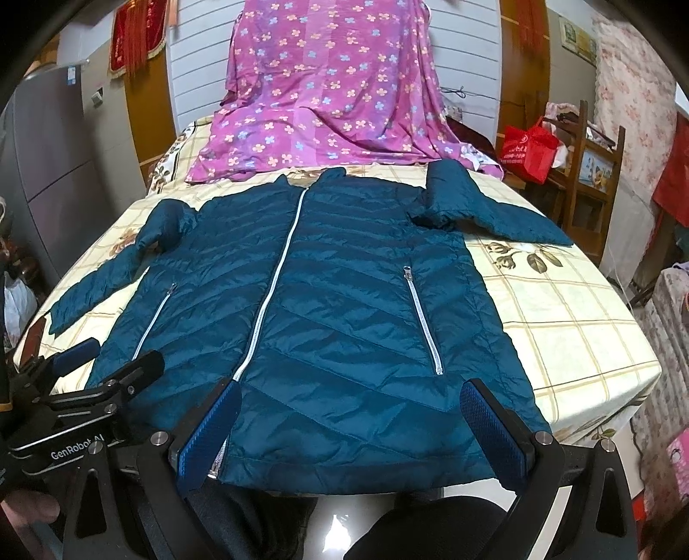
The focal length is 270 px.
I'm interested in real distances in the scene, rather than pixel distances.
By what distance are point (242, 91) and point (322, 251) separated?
3.483 ft

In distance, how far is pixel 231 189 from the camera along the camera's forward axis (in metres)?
0.723

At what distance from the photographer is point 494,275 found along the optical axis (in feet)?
1.217

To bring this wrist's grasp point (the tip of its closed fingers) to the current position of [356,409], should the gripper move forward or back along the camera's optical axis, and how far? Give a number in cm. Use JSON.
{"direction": "forward", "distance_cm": 7.0}

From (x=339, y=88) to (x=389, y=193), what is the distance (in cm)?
77.1

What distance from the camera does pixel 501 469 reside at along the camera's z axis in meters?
0.067

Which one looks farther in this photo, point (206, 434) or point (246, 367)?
point (246, 367)

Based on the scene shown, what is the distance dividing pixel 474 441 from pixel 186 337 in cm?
30.6

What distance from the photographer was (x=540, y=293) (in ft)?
1.112

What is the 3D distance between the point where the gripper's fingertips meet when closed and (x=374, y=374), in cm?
10.7

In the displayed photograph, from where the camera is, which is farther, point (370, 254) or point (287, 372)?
point (370, 254)

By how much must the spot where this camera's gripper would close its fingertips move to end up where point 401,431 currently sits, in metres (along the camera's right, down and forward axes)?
(0.040, 0.060, 0.054)

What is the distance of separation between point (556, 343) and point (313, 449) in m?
0.321

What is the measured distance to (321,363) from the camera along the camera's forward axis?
23.8 centimetres

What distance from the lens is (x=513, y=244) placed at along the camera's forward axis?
44.2cm

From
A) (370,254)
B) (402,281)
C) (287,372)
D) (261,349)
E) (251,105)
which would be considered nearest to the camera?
(287,372)

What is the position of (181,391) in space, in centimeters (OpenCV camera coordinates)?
(-14.7, 7.7, 19.5)

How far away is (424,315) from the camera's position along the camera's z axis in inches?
11.53

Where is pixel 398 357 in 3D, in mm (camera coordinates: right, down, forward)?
(49, 50, 248)

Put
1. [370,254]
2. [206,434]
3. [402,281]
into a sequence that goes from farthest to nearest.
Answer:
[370,254] → [402,281] → [206,434]

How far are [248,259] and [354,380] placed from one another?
0.835 ft

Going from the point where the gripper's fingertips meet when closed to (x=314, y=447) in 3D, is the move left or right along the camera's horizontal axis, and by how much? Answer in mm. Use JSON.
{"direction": "left", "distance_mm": 25}

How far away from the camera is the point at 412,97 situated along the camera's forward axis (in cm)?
84.8

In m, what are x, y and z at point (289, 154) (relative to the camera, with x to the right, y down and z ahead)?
(-0.220, -0.572, 0.879)

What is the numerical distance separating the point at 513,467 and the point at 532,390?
0.208m

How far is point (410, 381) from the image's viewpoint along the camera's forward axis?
226mm

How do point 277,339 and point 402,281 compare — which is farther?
point 402,281
